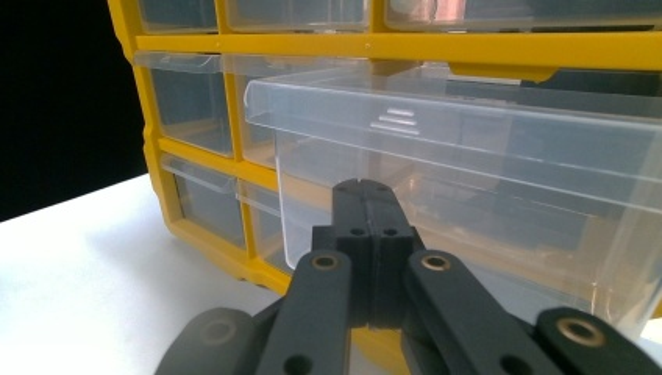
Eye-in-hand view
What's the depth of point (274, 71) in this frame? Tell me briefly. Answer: Point (274, 71) sits 21.1 cm from the camera.
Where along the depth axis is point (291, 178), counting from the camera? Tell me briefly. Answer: Point (291, 178) is at a depth of 17.4 cm.
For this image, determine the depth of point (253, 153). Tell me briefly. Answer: Point (253, 153) is at a depth of 26.5 cm.
